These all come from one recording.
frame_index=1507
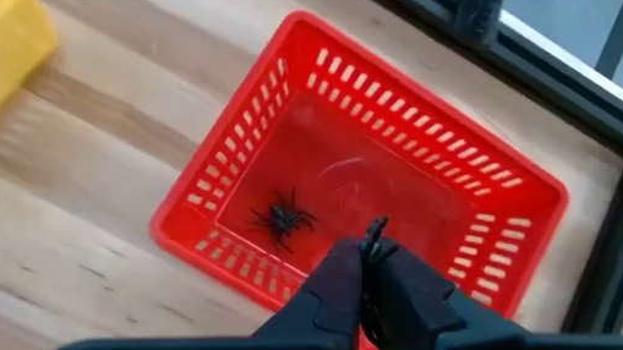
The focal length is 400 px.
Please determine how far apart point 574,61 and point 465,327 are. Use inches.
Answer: Roughly 9.8 in in a straight line.
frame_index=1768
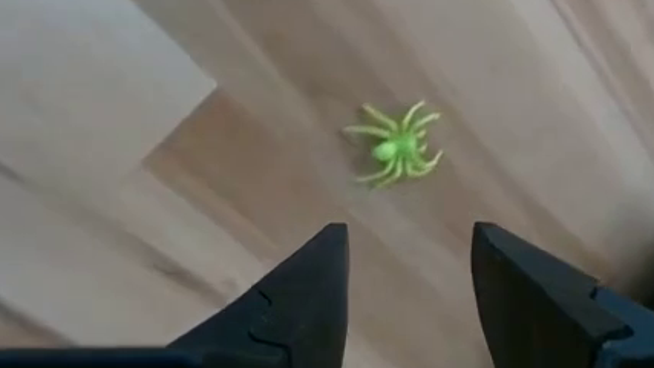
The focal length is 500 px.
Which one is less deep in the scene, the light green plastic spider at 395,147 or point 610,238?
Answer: I'd say the light green plastic spider at 395,147.
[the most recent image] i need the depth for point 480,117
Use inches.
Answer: Maybe 6.7 in.
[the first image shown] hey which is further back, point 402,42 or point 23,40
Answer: Point 402,42, by depth.
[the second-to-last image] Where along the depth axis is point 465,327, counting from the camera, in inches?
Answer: About 2.3 in from the camera.
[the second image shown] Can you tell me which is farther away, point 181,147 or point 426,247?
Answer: The farther one is point 426,247.
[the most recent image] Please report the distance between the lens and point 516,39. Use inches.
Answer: Looks like 6.5 in.
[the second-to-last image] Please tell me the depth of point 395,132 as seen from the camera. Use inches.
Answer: Estimated at 8.3 in.
